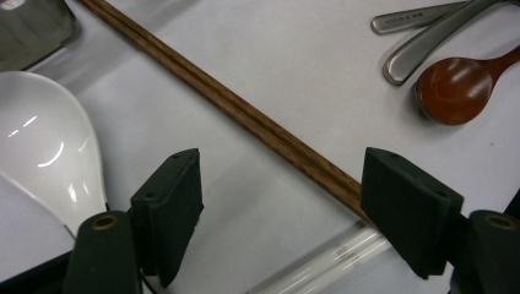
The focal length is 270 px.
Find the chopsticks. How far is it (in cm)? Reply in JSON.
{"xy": [245, 115], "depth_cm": 14.8}
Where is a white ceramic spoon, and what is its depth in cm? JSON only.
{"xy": [47, 147], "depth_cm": 11.8}
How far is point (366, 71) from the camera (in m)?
0.170
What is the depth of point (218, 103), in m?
0.146
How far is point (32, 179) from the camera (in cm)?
11.5
